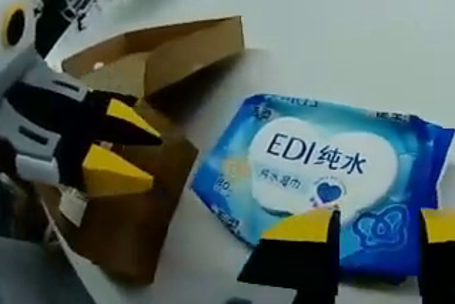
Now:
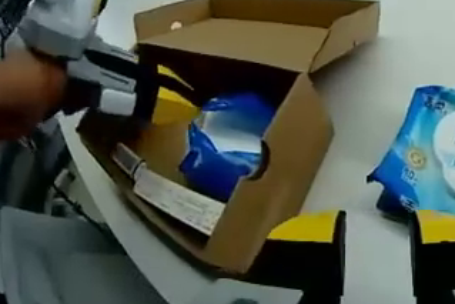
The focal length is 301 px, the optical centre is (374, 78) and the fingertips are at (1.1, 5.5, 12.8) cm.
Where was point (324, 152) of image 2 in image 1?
[188, 168]
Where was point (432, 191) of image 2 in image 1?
[245, 203]
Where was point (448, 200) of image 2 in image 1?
[258, 212]
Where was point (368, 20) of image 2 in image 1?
[224, 37]
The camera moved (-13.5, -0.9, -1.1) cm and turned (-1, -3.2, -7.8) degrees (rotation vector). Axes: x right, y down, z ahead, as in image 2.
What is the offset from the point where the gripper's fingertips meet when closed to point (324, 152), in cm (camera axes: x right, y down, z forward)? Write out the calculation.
Match in image 1: (188, 168)
Lens distortion: too large to triangulate
Depth by eye ≈ 26.6 cm
Right of the camera ≈ -4.6 cm
Down from the camera ≈ 6.7 cm
From the fingertips = (right, down, depth) − fingertips = (-4.6, 6.7, 26.6) − (1.1, 5.5, 12.8) = (-5.7, 1.2, 13.8) cm
Between the fingers? no
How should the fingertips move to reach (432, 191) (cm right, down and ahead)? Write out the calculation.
Match in image 1: (245, 203)
Lens distortion: too large to triangulate
Depth by eye ≈ 20.3 cm
Right of the camera ≈ 4.2 cm
Down from the camera ≈ 8.1 cm
From the fingertips = (right, down, depth) − fingertips = (4.2, 8.1, 20.3) − (1.1, 5.5, 12.8) = (3.1, 2.6, 7.5) cm
Between the fingers? no
